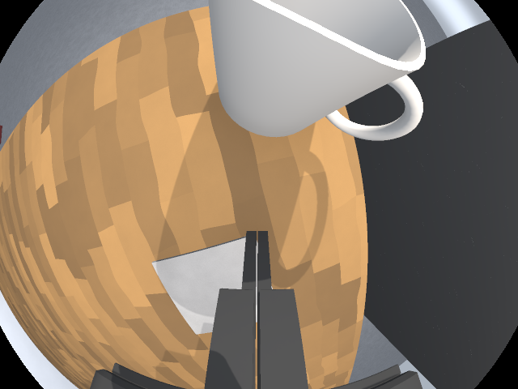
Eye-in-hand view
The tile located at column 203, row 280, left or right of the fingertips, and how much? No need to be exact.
Left 5 cm
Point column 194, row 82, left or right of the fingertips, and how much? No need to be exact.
Left 5 cm
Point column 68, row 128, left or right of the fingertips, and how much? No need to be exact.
Left 20 cm
